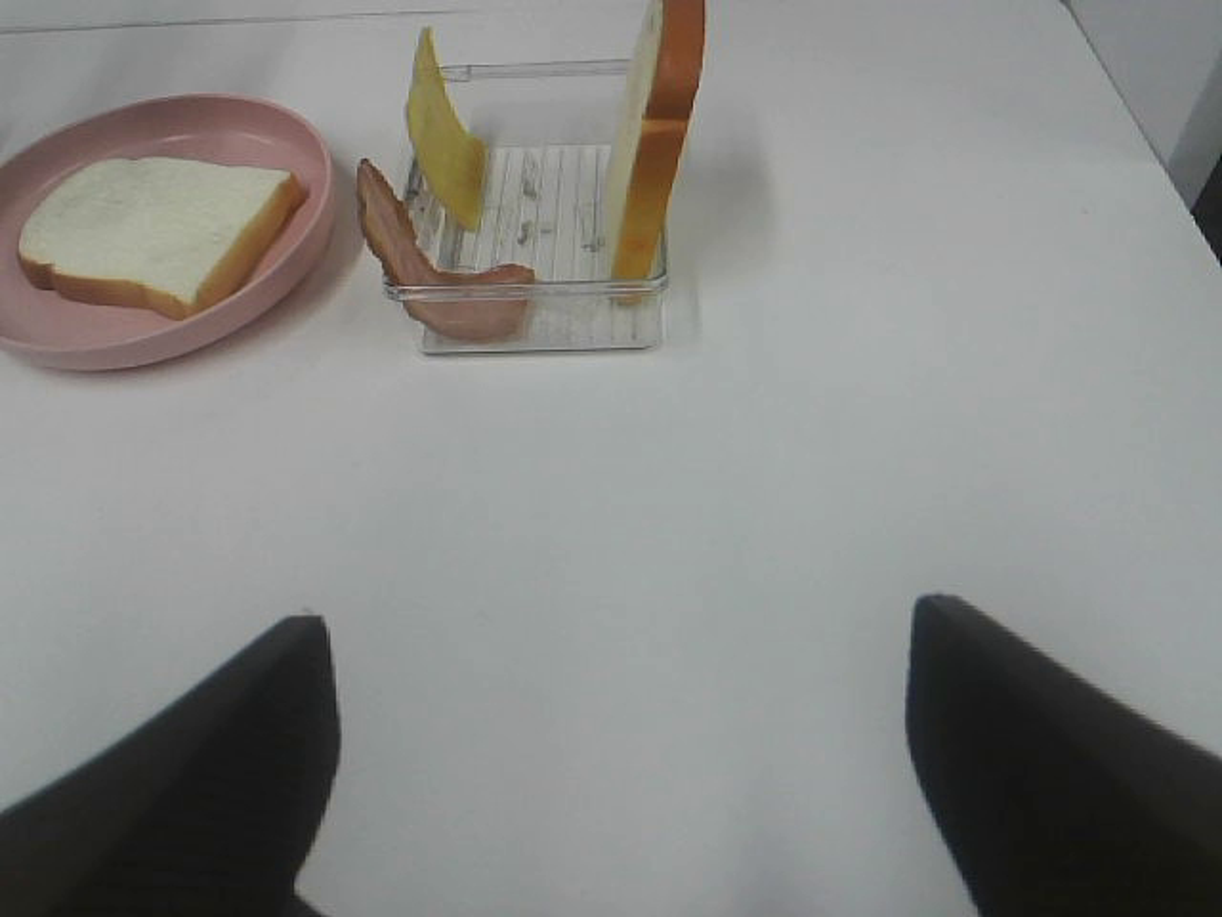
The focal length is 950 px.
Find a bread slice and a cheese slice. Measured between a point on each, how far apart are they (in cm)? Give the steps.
Bread slice: pixel (163, 234), depth: about 50.5 cm
Cheese slice: pixel (451, 153), depth: about 53.2 cm
Gap in the image plane: about 15.5 cm
Depth gap = 53.2 - 50.5 = 2.7 cm
Total distance = sqrt(gap in the image plane^2 + depth gap^2) = sqrt(15.5^2 + 2.7^2) = 15.7 cm
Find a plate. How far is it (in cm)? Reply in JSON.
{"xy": [48, 329], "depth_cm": 49.2}
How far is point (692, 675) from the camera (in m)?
0.363
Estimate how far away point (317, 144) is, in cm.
54.5
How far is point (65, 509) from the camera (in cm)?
43.0
